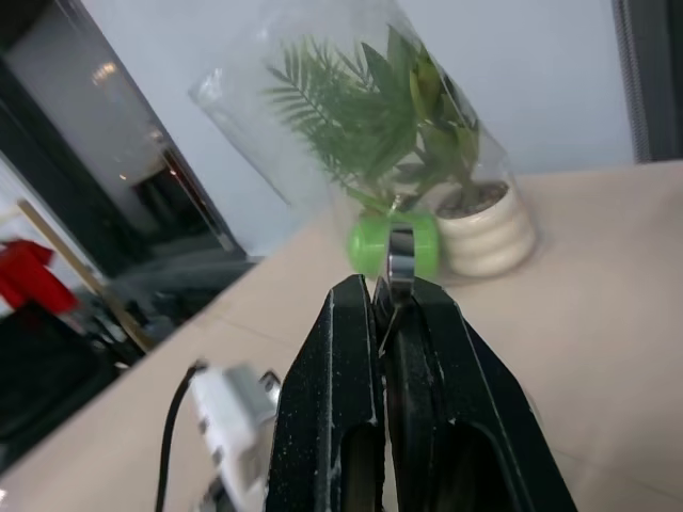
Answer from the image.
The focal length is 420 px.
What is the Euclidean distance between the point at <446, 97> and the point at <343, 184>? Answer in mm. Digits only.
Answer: 123
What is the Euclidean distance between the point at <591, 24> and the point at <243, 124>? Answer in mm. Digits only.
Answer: 515
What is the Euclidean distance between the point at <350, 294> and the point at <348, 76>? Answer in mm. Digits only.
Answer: 301
